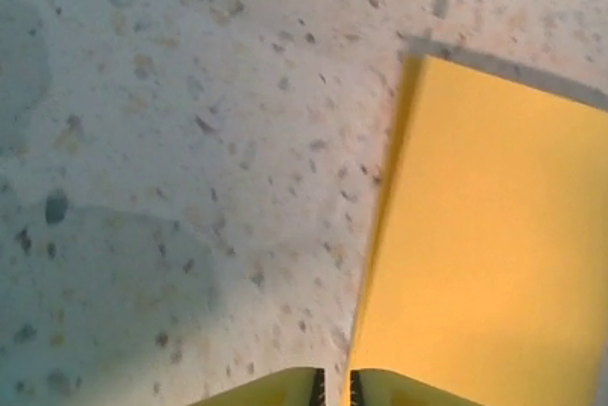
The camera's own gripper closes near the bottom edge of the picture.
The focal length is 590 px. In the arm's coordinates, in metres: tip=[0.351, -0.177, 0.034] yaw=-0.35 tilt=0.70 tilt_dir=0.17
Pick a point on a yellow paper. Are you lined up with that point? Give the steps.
Yellow paper: at (509, 189)
Going straight down, the gripper lands at: (264, 343)
Error right in the image ≈ 0.059 m
Error up in the image ≈ 0.026 m
Image right, in the arm's axes = (cos(yaw), sin(yaw)) = (cos(-0.35), sin(-0.35)) = (0.939, -0.343)
Image up, in the arm's axes = (-sin(yaw), cos(yaw)) = (0.343, 0.939)
Move = error right * image right + error up * image up = 0.059 * (0.939, -0.343) + 0.026 * (0.343, 0.939) = (0.064, 0.004) m
New position = tip + move = (0.351, -0.177) + (0.064, 0.004) = (0.415, -0.173) m
Length of the move = sqrt(0.064^2 + 0.004^2) = 0.064 m
Lined up (within 0.02 m)? 0.064 >= 0.02, so no
